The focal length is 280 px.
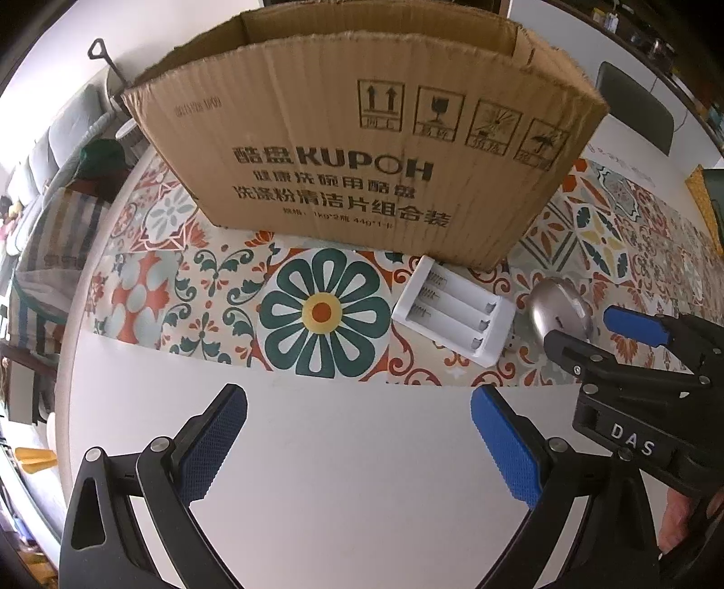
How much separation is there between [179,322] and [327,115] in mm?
183

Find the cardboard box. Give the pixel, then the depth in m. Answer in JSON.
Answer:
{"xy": [362, 150], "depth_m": 0.109}

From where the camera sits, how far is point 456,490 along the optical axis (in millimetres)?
142

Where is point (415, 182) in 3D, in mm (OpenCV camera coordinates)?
(27, -60, 122)

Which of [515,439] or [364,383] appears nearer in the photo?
[515,439]

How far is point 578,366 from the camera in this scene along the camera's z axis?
103 millimetres

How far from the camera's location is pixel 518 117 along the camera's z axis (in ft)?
0.23

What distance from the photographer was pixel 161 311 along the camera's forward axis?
191mm

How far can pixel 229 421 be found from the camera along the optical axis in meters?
0.09

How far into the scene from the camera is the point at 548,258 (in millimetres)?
193

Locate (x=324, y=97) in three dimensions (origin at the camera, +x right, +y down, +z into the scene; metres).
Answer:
(-0.013, -0.081, 0.084)

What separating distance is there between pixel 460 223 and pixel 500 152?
0.184 ft

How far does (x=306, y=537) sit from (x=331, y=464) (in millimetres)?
60

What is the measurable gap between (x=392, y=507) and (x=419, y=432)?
0.174 feet

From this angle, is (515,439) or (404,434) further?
(404,434)

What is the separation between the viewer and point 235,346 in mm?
180

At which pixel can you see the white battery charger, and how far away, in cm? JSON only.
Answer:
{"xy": [454, 316], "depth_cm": 17.5}

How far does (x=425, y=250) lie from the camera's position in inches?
7.15

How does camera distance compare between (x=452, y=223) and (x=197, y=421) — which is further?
(x=452, y=223)
